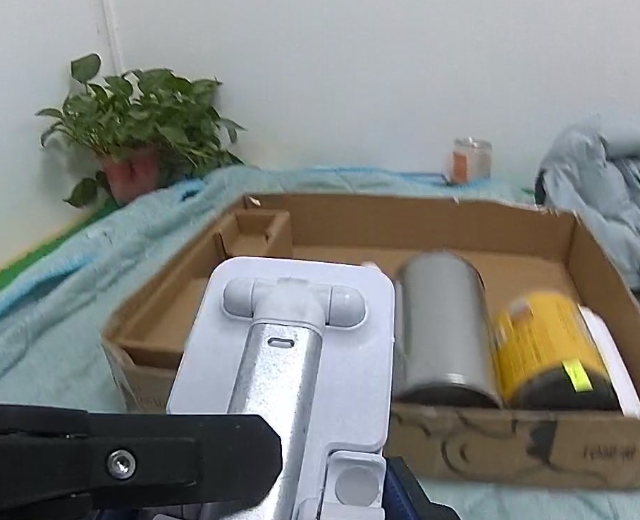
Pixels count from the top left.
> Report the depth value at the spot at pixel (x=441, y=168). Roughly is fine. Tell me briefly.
Somewhere near 96 cm.
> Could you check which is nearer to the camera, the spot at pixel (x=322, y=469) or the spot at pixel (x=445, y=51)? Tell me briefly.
The spot at pixel (x=322, y=469), it seems.
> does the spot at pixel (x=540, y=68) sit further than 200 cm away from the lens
nope
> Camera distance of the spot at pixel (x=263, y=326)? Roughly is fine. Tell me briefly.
Its depth is about 12 cm.
